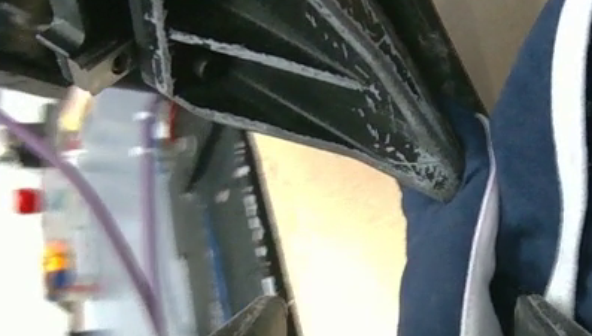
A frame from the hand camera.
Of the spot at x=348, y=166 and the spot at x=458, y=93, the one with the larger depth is the spot at x=348, y=166.
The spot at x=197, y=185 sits 425 mm from the camera.
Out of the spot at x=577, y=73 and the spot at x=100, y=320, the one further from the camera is the spot at x=100, y=320.
